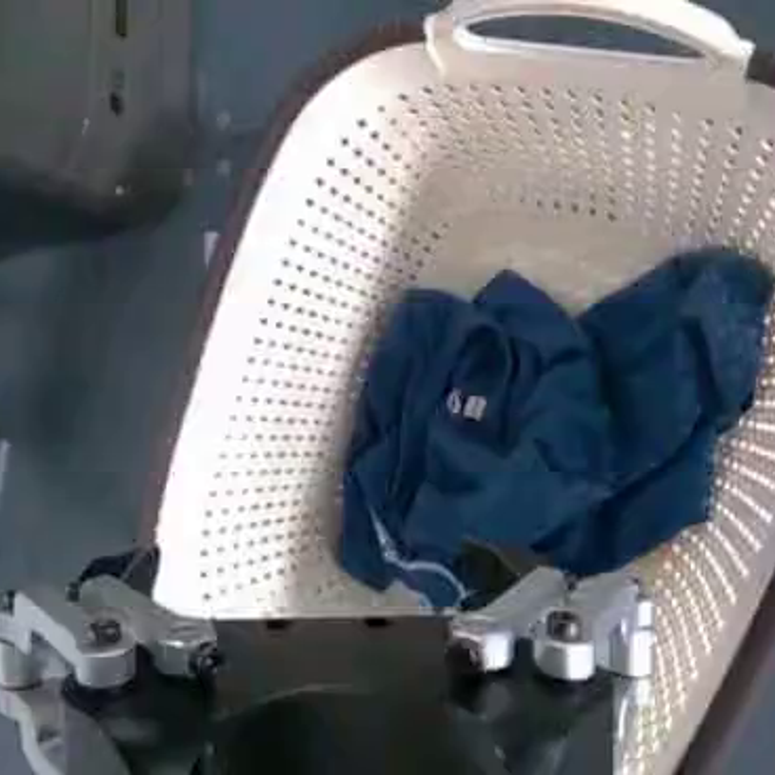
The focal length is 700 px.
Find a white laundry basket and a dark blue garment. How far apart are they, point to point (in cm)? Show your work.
White laundry basket: at (474, 154), depth ≈ 41.0 cm
Dark blue garment: at (544, 418), depth ≈ 42.2 cm
Offset across the image ≈ 16.3 cm
Depth offset = 42.2 - 41.0 = 1.2 cm
Distance = sqrt(offset across the image^2 + depth offset^2) = sqrt(16.3^2 + 1.2^2) = 16.3 cm
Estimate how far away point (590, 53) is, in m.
0.277
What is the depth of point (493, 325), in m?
0.437
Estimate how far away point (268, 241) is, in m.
0.378
